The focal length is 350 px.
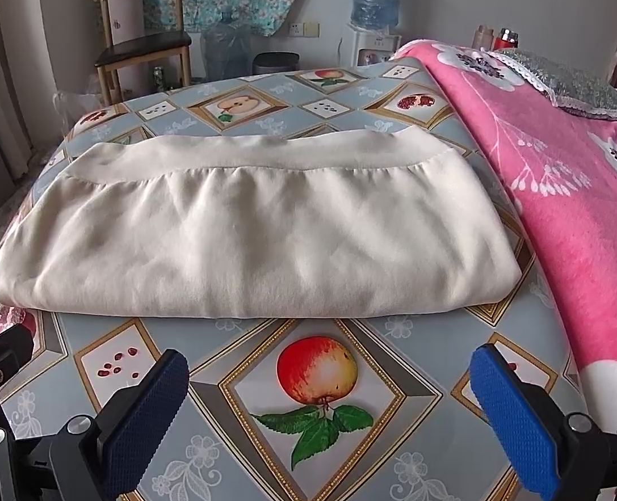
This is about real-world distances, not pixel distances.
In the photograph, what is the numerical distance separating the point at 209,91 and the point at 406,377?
584 mm

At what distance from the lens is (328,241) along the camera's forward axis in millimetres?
284

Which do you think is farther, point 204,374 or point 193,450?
point 204,374

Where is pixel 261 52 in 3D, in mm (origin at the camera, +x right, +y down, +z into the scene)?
(-284, -1143, 1780)

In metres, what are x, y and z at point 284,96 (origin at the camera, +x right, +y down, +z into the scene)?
(-0.045, -0.268, 0.566)

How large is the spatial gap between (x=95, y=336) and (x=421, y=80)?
633mm

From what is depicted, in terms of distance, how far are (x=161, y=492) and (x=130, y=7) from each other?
198.9cm

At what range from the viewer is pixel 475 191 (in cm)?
30.9

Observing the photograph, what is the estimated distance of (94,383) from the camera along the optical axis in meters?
0.216

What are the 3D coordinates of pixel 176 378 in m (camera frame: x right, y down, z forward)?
(-0.042, 0.040, 0.099)

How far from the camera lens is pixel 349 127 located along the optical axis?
0.490 meters

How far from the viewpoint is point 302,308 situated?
0.803ft

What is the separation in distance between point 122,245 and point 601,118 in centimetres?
106.5

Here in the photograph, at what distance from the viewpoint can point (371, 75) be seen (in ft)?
2.096

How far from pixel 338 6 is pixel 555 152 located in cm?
171.8

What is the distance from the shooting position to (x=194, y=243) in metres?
0.267

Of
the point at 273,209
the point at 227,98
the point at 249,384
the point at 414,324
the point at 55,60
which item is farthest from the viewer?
the point at 55,60

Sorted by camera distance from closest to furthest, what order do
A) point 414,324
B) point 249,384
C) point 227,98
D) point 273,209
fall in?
point 249,384 < point 414,324 < point 273,209 < point 227,98

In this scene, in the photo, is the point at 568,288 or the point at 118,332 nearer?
the point at 118,332

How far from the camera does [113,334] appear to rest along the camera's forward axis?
24.8 centimetres

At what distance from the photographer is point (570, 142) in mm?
478

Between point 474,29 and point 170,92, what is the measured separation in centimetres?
201.6
